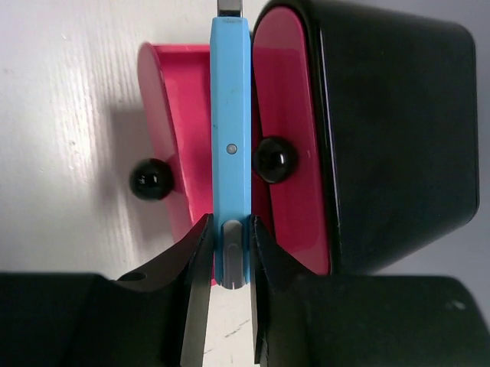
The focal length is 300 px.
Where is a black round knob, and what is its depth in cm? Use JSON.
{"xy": [151, 177], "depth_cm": 19.6}
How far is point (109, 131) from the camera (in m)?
0.274
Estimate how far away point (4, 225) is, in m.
0.236
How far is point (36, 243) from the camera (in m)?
0.248
